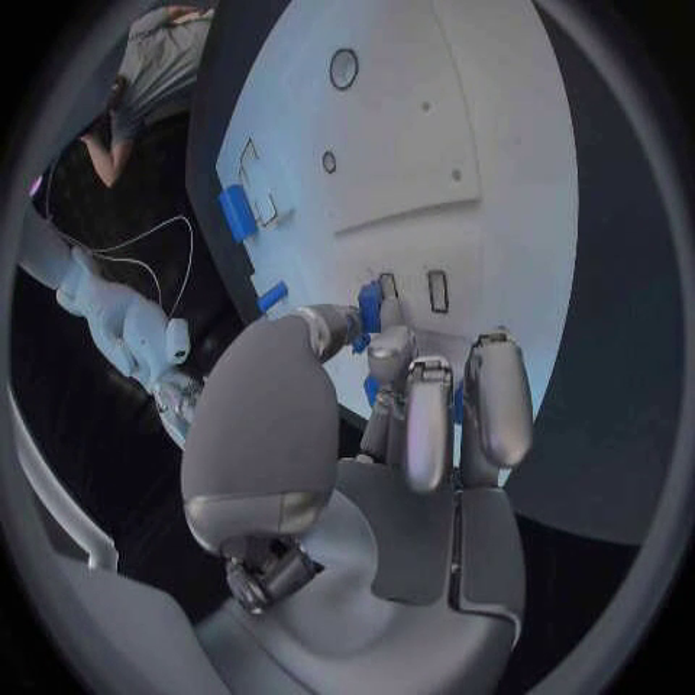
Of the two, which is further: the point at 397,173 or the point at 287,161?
the point at 287,161

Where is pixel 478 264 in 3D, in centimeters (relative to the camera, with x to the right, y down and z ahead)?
(7.1, -3.7, 9.3)

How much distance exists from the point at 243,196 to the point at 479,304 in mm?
264

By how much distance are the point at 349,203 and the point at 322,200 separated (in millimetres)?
29

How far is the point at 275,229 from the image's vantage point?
0.199 meters

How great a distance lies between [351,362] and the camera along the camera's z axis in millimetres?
256

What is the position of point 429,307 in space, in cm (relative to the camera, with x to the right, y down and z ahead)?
(5.3, -2.1, 12.6)

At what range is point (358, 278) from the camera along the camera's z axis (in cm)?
15.7

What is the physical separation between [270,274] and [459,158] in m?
0.249

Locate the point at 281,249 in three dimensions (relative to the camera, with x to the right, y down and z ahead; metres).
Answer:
(-0.080, -0.090, 0.211)

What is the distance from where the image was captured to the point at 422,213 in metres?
0.102

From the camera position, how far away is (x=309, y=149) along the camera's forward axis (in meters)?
0.116

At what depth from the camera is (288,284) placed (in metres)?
0.237

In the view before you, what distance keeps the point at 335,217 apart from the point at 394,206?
0.168 feet

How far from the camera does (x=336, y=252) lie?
0.160 m

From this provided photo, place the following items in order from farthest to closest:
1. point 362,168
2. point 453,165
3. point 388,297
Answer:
point 388,297, point 362,168, point 453,165

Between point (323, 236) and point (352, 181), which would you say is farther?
point (323, 236)

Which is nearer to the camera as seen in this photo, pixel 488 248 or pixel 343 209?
pixel 488 248

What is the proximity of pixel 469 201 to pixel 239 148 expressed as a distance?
242 millimetres

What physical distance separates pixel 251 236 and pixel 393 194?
0.227m

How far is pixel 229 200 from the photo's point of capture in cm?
18.7

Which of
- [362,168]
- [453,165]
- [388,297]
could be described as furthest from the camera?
[388,297]

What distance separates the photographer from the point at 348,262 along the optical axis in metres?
0.157
